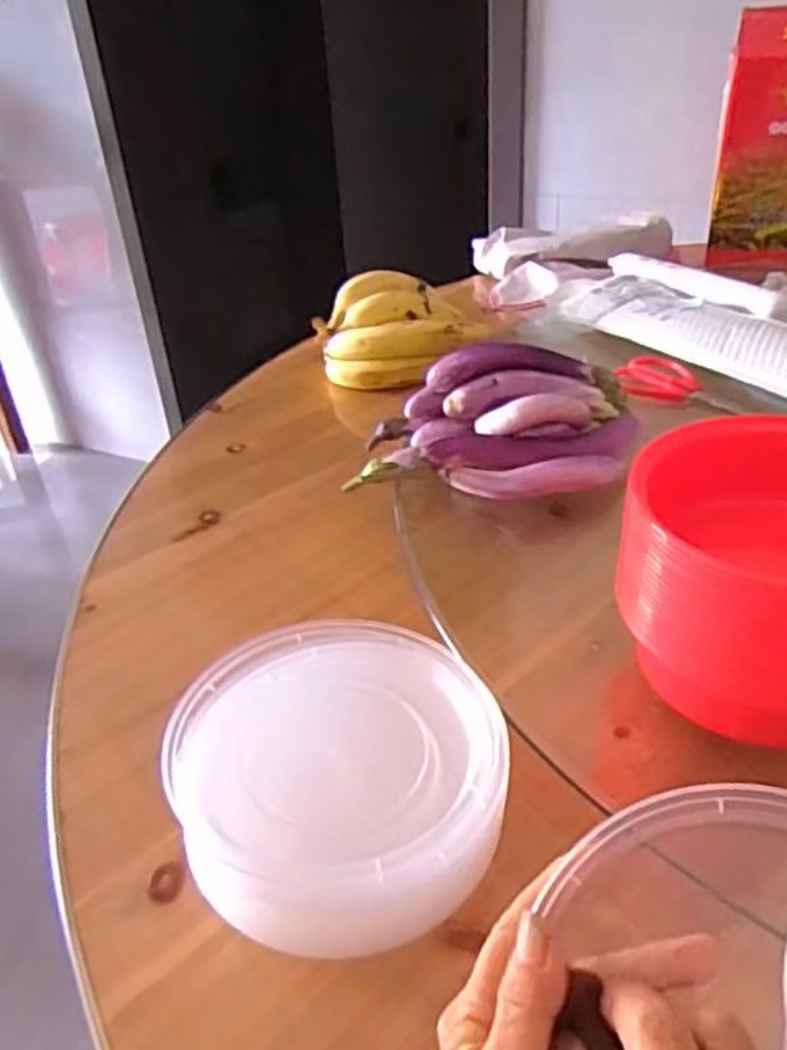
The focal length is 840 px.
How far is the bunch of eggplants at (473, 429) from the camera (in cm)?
72.9
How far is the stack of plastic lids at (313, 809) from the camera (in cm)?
46.3
